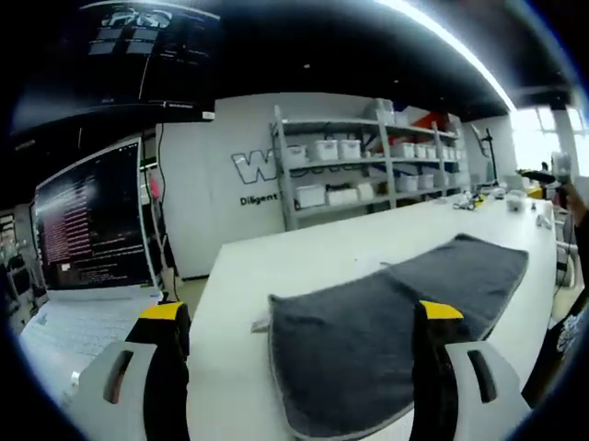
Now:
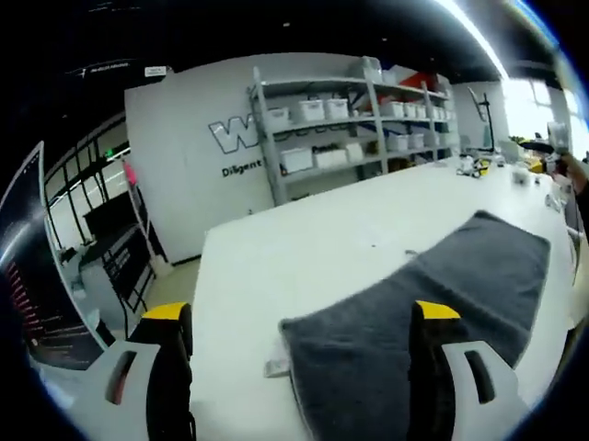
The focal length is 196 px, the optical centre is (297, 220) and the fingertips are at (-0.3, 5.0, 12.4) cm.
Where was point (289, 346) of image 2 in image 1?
[273, 312]
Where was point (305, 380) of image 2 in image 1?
[279, 334]
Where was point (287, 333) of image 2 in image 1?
[273, 303]
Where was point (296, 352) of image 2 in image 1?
[277, 317]
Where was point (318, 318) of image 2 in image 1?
[299, 299]
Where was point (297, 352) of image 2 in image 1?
[278, 317]
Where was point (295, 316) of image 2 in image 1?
[282, 298]
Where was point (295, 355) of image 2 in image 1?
[276, 318]
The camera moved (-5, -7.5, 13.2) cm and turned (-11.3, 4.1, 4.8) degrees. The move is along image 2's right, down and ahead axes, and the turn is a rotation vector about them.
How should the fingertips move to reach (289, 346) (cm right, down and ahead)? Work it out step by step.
Same point in image 1: (273, 312)
Lens distortion: too large to triangulate
Estimated depth ~ 25.1 cm
Right of the camera ~ -1.3 cm
Down from the camera ~ 19.2 cm
Offset = (right, down, depth) - fingertips = (-1.3, 19.2, 25.1) - (-0.3, 5.0, 12.4) = (-1.0, 14.2, 12.7) cm
Between the fingers? no
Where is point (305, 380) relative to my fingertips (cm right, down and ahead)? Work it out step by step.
Same point in image 1: (279, 334)
Lens distortion: too large to triangulate
Estimated depth ~ 19.6 cm
Right of the camera ~ 1.0 cm
Down from the camera ~ 21.6 cm
Offset = (right, down, depth) - fingertips = (1.0, 21.6, 19.6) - (-0.3, 5.0, 12.4) = (1.3, 16.6, 7.2) cm
Between the fingers? no
